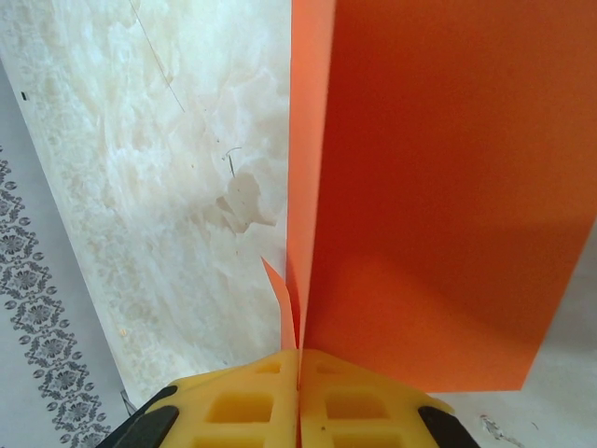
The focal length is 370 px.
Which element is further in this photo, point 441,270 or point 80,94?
point 80,94

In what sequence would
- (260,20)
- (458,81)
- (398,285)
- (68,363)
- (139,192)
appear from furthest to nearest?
(68,363)
(139,192)
(260,20)
(398,285)
(458,81)

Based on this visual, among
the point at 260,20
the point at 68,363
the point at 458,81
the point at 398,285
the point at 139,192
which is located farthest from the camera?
the point at 68,363

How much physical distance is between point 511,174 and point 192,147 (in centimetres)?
15.2

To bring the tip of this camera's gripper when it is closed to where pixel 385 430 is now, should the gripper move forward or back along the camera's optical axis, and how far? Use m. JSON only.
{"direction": "back", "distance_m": 0.036}

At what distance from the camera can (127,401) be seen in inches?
24.45

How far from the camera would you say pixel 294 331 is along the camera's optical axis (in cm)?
15.6

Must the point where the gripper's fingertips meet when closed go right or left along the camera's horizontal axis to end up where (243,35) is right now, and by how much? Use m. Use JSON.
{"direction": "left", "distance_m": 0.021}

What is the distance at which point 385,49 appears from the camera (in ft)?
0.279

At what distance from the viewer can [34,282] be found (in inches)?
22.51

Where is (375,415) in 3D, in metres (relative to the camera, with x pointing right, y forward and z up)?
(0.015, 0.070, -0.036)

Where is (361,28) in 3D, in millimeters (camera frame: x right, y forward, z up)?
(15, 86, 47)

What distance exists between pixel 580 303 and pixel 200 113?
16.1 cm

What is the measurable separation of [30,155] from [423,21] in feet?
2.174

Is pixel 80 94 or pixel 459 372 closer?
pixel 459 372

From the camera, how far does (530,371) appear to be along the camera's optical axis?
0.312 feet

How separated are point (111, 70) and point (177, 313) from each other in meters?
0.178

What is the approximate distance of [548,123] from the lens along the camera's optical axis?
0.075 meters

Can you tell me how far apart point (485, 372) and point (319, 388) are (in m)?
0.058

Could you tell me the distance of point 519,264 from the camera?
87 millimetres

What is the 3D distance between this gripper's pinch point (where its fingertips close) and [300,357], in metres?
0.012

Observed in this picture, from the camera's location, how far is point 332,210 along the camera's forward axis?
0.105 metres

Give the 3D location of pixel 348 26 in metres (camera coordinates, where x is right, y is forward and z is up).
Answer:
(0.012, 0.087, 0.048)

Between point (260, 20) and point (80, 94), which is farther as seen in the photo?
point (80, 94)

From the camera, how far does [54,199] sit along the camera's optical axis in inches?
22.95

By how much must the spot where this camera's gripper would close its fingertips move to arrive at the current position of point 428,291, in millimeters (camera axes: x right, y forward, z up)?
(35, 8, 18)

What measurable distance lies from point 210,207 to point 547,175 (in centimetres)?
15.4
